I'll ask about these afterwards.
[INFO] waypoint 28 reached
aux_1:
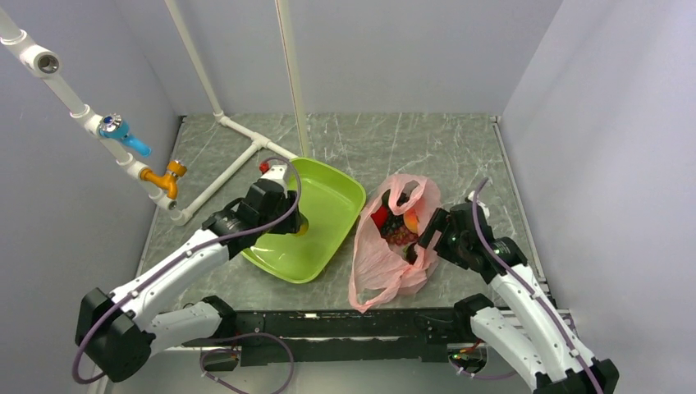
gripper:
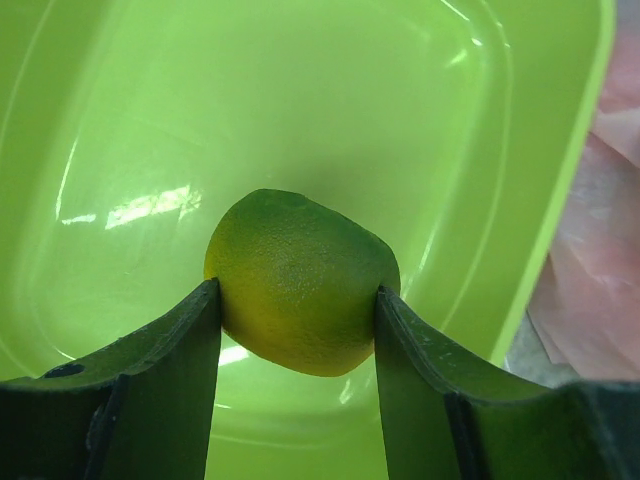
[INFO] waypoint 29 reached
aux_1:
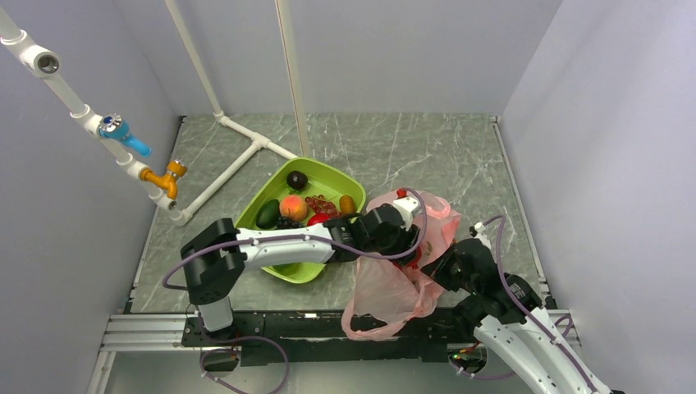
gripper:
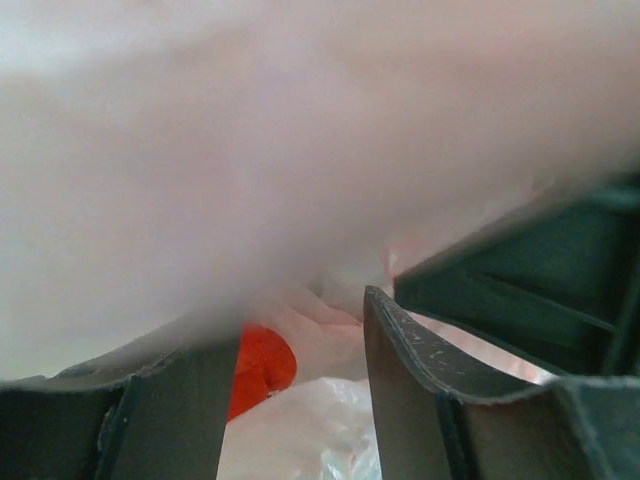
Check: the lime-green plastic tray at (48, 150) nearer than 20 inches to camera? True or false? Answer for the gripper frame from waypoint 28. True
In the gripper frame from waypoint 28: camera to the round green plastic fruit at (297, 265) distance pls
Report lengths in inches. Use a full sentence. In camera coordinates, the round green plastic fruit at (297, 265) has a depth of 5.2 inches.
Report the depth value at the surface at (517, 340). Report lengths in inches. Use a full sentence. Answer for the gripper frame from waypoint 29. The surface at (517, 340) is at a depth of 6.0 inches.
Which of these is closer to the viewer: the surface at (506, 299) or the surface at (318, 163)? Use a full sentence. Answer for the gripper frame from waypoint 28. In the comparison between the surface at (506, 299) and the surface at (318, 163), the closer to the camera is the surface at (506, 299).
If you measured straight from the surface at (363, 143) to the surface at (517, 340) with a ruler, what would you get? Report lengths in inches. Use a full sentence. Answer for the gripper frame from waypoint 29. The surface at (363, 143) and the surface at (517, 340) sit about 6.9 inches from each other.
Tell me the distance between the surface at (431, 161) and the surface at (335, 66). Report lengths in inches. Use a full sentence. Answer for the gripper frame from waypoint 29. The straight-line distance between the surface at (431, 161) and the surface at (335, 66) is 3.7 inches.
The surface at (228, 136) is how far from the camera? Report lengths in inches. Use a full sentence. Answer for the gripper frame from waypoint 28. The depth at the surface at (228, 136) is 10.3 inches.
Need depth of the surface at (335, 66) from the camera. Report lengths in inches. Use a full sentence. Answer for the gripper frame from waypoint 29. The surface at (335, 66) appears at a camera distance of 11.1 inches.
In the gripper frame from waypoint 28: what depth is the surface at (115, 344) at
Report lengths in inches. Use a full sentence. The distance between the lens and the surface at (115, 344) is 3.5 inches.
